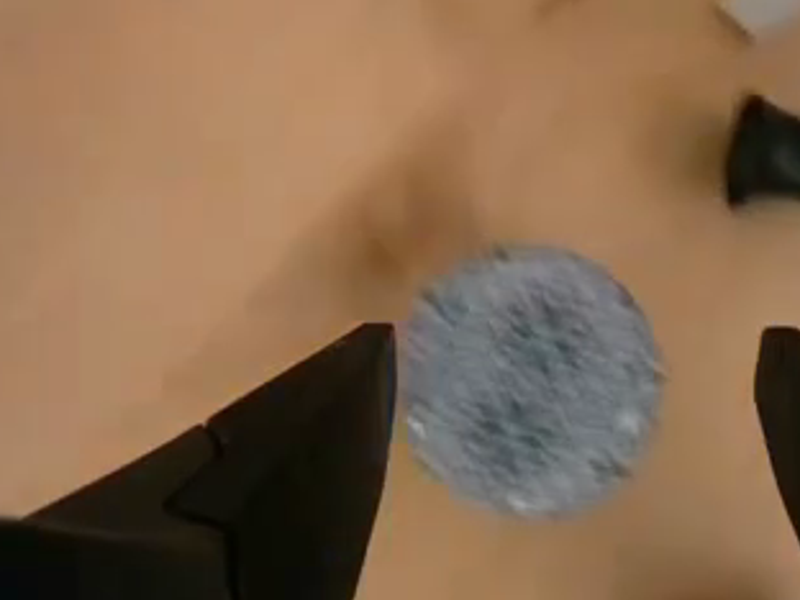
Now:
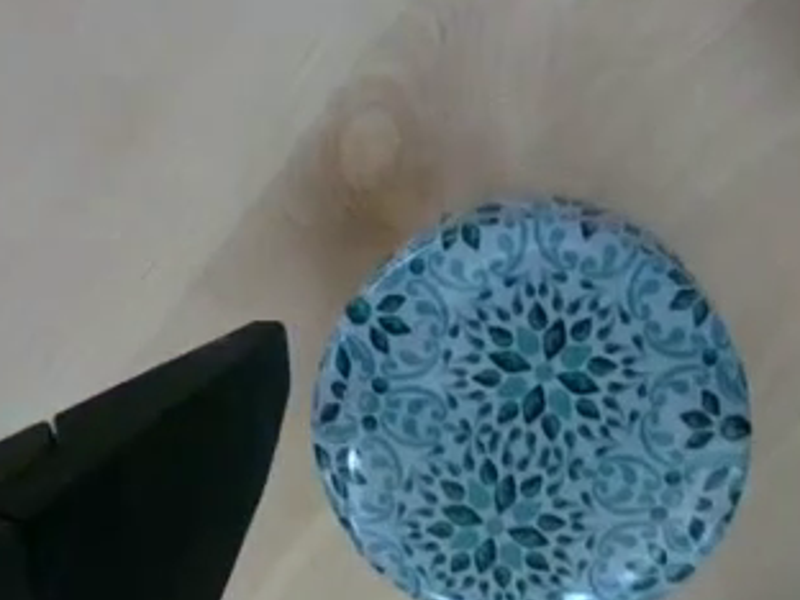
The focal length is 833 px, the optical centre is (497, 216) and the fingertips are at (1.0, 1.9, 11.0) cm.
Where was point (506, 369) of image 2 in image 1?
[522, 336]
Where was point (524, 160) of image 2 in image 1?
[491, 221]
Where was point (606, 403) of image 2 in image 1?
[580, 358]
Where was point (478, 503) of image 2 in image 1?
[500, 420]
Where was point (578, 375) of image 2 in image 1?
[563, 340]
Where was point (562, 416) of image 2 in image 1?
[555, 366]
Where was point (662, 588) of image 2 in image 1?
[610, 482]
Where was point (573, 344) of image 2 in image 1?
[561, 322]
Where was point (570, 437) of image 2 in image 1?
[559, 379]
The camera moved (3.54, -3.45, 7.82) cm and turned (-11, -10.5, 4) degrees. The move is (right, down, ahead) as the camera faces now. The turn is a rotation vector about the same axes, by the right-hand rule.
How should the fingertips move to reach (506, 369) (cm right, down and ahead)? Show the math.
Same point in image 1: (522, 336)
Lens distortion: small
Corrected for the turn = (522, 336) rotated by (11, 10.5, -4) degrees = (680, 168)
Disparity in y = 168 - 369 = -201 px
Pixels from centre = 168 - 216 = -48 px
Depth = (focal length · move down - pixels from centre · move ahead) / disparity = (833 · (-3.45) - (-48) · 7.82) / (-201) = (-2873.85 - (-375.36)) / (-201) = -2498.49 / (-201) = 12.4 cm
Right of the camera = (x - centre x) · depth / focal length = (506 - 497) · 12.4 / 833 = 0.1 cm
Down from the camera = (y - centre y) · depth / focal length = (369 - 216) · 12.4 / 833 = 2.3 cm
From the fingertips = (right, down, depth) - fingertips = (0.1, 2.3, 12.4) - (1.0, 1.9, 11.0) = (-0.9, 0.4, 1.4) cm
Is that point where the fingertips would close? maybe
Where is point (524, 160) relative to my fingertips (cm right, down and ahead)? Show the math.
Same point in image 1: (491, 221)
Lens distortion: small
Corrected for the turn = (491, 221) rotated by (11, 10.5, -4) degrees = (641, 53)
Disparity in x = 641 - 524 = 117 px
Pixels from centre = 641 - 497 = 144 px
Depth = (focal length · move right - pixels from centre · move ahead) / disparity = (833 · 3.54 - 144 · 7.82) / 117 = (2948.82 - 1126.08) / 117 = 1822.74 / 117 = 15.6 cm
Right of the camera = (x - centre x) · depth / focal length = (524 - 497) · 15.6 / 833 = 0.5 cm
Down from the camera = (y - centre y) · depth / focal length = (160 - 216) · 15.6 / 833 = -1.0 cm
From the fingertips = (right, down, depth) - fingertips = (0.5, -1.0, 15.6) - (1.0, 1.9, 11.0) = (-0.5, -2.9, 4.6) cm
Is that point where the fingertips would close? no
